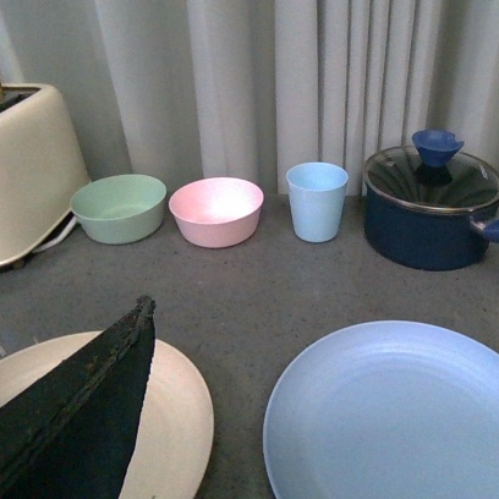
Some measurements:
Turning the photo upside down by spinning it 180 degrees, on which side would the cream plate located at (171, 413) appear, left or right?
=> Right
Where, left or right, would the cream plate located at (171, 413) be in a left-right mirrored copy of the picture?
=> Right
